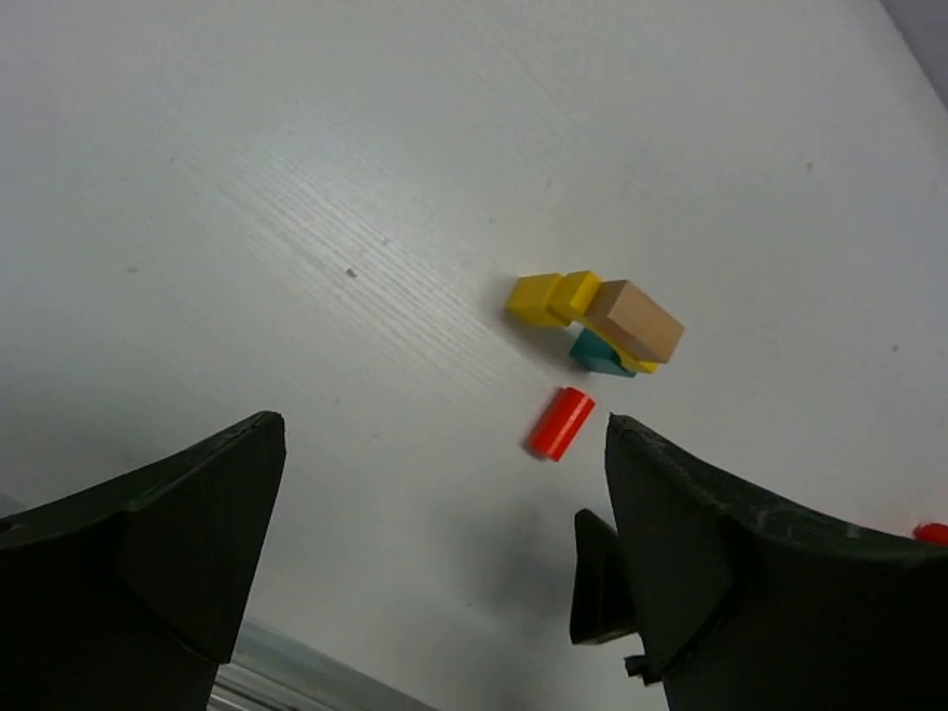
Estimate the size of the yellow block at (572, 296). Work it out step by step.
Physical span ≈ 3.2 cm
Opposite edges: (562, 319), (585, 271)
Apparent span = √((585 − 562)² + (319 − 271)²) = 53 px
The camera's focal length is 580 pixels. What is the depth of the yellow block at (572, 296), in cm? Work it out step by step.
Distance = focal length × physical span / apparent span = 580 × 3.2 / 53 = 35.0 cm
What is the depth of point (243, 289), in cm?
33.7
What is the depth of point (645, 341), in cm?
32.6
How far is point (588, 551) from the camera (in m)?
0.347
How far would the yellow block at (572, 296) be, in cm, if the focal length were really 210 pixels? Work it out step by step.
Distance = focal length × physical span / apparent span = 210 × 3.2 / 53 = 12.7 cm
